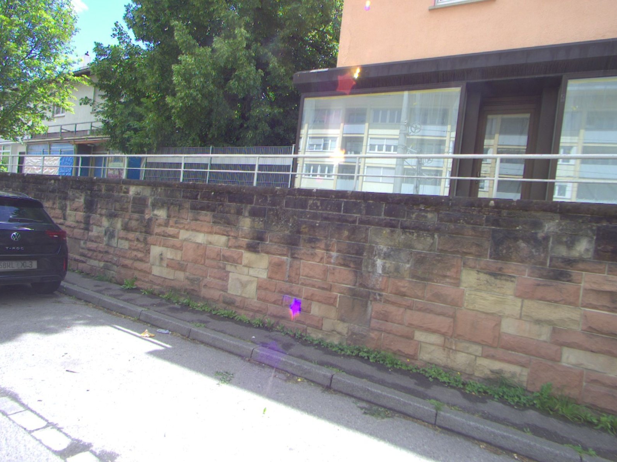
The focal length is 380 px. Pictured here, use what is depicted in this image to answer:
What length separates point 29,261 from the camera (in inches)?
208

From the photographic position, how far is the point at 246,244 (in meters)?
5.34

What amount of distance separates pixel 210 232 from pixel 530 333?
167 inches

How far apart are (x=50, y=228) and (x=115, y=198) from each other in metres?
1.52

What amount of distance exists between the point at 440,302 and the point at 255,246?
251 cm

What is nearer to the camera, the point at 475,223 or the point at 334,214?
the point at 475,223

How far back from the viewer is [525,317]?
366cm

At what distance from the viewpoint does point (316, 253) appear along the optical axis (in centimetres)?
478

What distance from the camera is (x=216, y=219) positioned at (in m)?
5.64

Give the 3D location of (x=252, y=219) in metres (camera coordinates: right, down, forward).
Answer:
(-0.80, -0.15, 5.34)

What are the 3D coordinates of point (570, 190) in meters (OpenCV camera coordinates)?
(4.38, -0.65, 6.46)

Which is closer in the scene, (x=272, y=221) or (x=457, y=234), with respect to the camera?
(x=457, y=234)

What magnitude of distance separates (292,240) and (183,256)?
6.74ft

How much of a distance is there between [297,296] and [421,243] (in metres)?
1.68

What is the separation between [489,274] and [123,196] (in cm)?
604

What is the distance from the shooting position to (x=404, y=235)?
423 centimetres

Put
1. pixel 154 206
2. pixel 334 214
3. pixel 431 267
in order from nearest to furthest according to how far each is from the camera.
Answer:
pixel 431 267, pixel 334 214, pixel 154 206

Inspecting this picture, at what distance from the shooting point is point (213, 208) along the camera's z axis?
5.66 meters

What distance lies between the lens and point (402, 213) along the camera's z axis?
13.9 feet

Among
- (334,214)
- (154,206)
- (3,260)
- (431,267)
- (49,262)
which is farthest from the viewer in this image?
(154,206)

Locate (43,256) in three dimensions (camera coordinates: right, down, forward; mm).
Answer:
(-3930, 373, 5561)

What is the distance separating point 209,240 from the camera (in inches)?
224

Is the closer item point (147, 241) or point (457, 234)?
point (457, 234)
